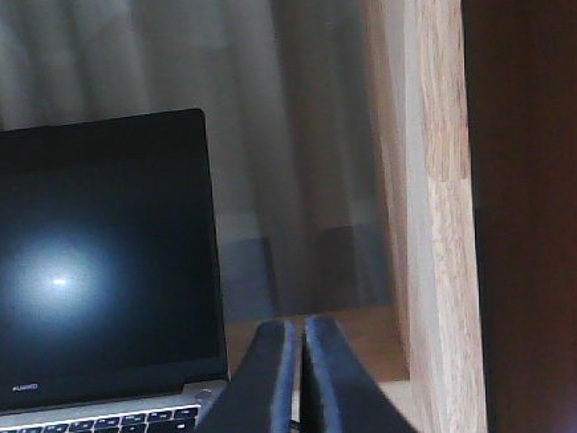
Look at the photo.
Q: Depth difference? the surface at (430, 379) vs. the surface at (372, 420). A rough figure will do.
A: 11 inches.
Q: how far away is the surface at (177, 242) from the camera in this shot
A rough figure will do.
A: 21 inches.
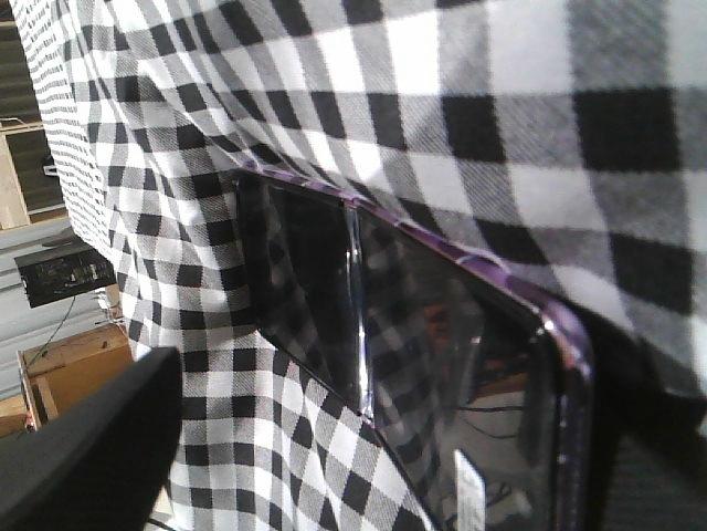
Q: Depth difference? the surface at (428, 285) vs. the surface at (77, 476). A rough figure will do.
A: 2 inches.
Q: how far away is the surface at (430, 91) from the camera in this shot
A rough figure will do.
A: 3 inches.
